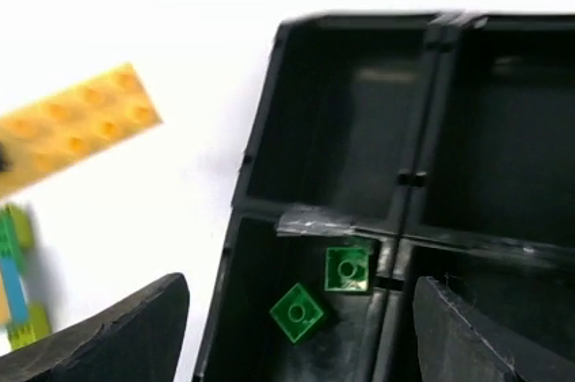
[request] The green brick seen at (x=296, y=313) is the target. Does the yellow lego seen at (x=60, y=130) need to go farther from the camera or closer to it to reach it? Answer with one word.
[reply] farther
[request] Is the green brick seen at (x=296, y=313) placed to the left of the hand?
[reply] Yes
[request] In the camera view, which way is the green brick seen at (x=296, y=313) from the yellow lego seen at (x=60, y=130): left or right?
[reply] right
[request] Answer up or down. In the frame, which way is the yellow lego seen at (x=60, y=130) from the green brick seen at (x=296, y=313)?
[reply] up
